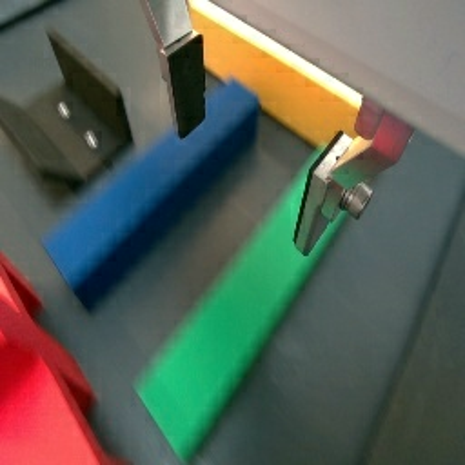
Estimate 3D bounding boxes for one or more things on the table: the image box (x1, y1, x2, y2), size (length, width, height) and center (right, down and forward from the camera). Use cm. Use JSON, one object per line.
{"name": "blue block", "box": [44, 82, 260, 309], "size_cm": [19.3, 4.1, 3.7], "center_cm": [-5.3, -3.2, 24.2]}

